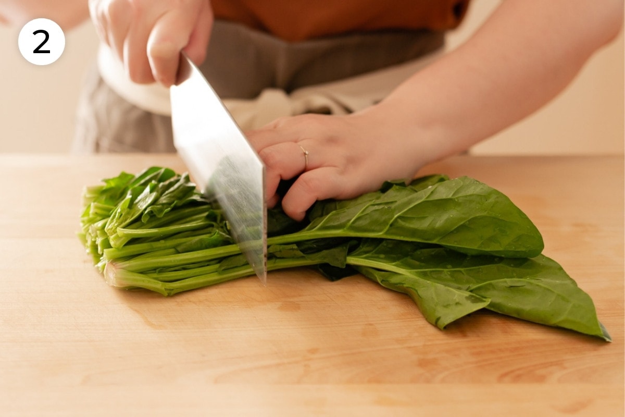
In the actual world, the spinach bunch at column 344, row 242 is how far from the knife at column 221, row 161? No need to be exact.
~3 in.
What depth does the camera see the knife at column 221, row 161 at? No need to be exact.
~21 in.
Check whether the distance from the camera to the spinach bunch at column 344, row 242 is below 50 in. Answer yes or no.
Yes.
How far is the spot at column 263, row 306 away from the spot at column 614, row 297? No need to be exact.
~8 in.
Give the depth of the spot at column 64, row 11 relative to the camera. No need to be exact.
~30 in.
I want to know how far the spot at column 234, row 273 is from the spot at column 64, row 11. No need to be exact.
~13 in.
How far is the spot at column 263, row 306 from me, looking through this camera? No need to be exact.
~20 in.
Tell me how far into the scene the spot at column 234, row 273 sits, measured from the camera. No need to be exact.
~21 in.
